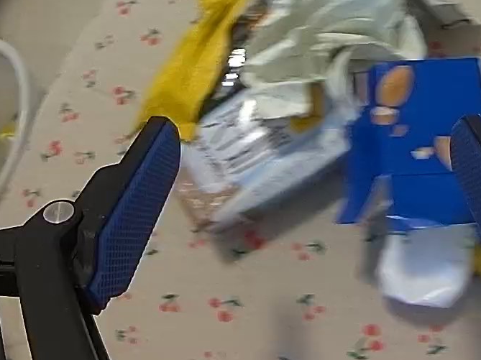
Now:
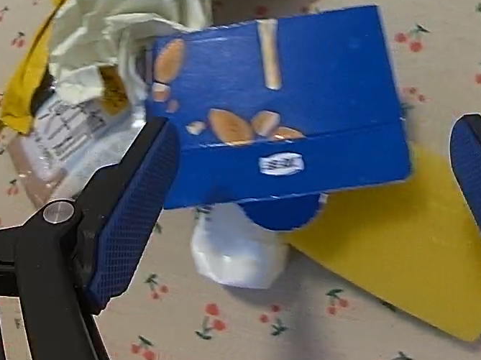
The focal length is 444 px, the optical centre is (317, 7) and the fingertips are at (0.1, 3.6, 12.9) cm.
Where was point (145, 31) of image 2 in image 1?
[362, 53]
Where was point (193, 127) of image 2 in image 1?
[420, 152]
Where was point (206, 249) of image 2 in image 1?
[398, 270]
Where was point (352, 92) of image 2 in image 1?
out of view
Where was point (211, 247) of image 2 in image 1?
[403, 268]
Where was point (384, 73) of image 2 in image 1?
out of view
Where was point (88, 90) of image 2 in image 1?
[289, 105]
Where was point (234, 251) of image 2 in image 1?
[428, 272]
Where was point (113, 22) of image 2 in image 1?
[328, 40]
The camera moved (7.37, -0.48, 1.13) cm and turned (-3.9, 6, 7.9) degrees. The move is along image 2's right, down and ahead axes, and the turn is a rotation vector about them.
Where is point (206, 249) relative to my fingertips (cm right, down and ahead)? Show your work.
In image 1: (398, 270)
Lens distortion: too large to triangulate
Depth by eye: about 15.2 cm
Right of the camera: about -4.4 cm
Down from the camera: about 9.5 cm
From the fingertips = (right, down, depth) - fingertips = (-4.4, 9.5, 15.2) - (0.1, 3.6, 12.9) = (-4.5, 5.9, 2.3) cm
Would the fingertips close on that exact spot? no
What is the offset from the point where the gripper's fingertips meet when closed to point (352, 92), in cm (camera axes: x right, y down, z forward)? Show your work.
In image 1: out of view, so can't triangulate
Depth by eye: about 15.4 cm
Right of the camera = (x - centre x) * depth / focal length = (352 - 317) * 15.4 / 444 = 1.2 cm
Down from the camera = (y - centre y) * depth / focal length = (92 - 7) * 15.4 / 444 = 2.9 cm
From the fingertips = (right, down, depth) - fingertips = (1.2, 2.9, 15.4) - (0.1, 3.6, 12.9) = (1.1, -0.7, 2.5) cm
Would the fingertips close on that exact spot? no
